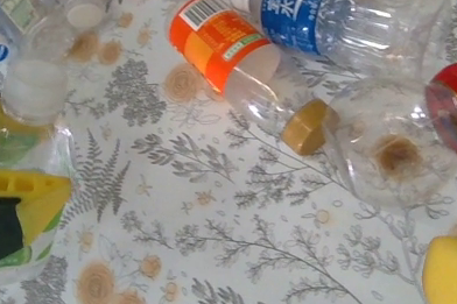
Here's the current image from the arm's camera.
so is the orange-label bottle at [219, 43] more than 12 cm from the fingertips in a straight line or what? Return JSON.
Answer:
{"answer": true}
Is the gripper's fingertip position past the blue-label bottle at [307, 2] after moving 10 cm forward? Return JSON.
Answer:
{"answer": false}
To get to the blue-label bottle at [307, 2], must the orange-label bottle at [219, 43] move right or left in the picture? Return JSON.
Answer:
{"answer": "right"}
